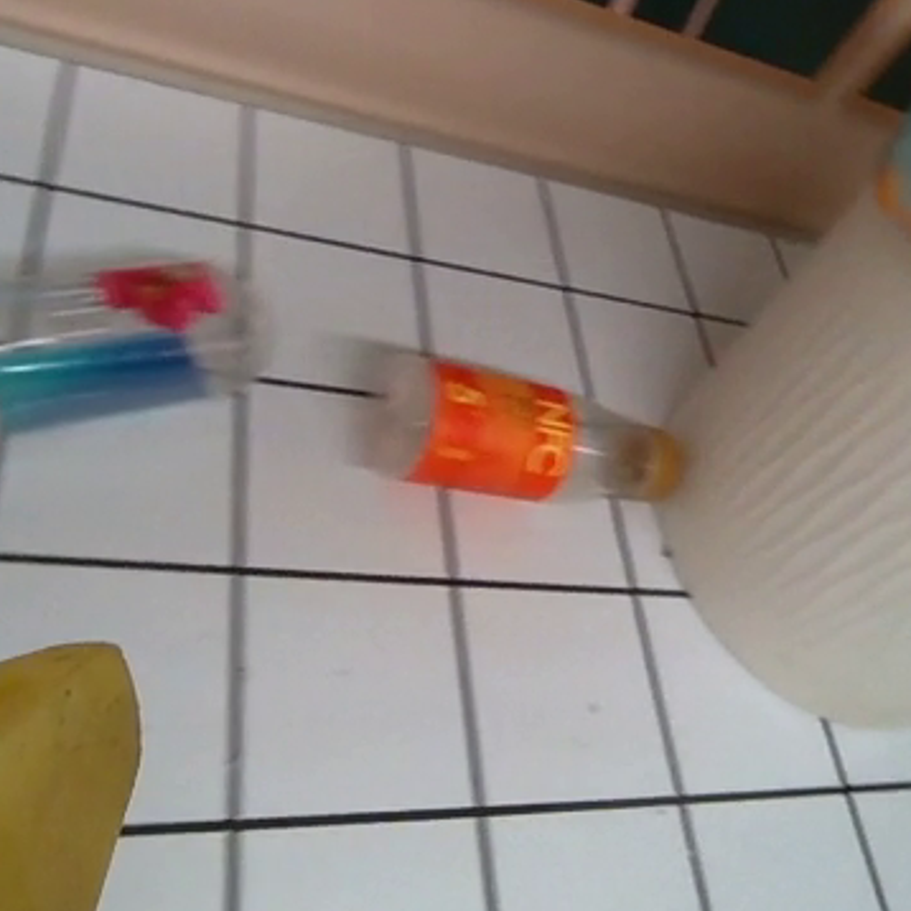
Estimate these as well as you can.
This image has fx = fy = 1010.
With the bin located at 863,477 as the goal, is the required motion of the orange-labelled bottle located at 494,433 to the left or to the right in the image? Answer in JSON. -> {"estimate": "right"}
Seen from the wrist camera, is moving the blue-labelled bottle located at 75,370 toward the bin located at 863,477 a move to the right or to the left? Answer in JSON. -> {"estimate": "right"}
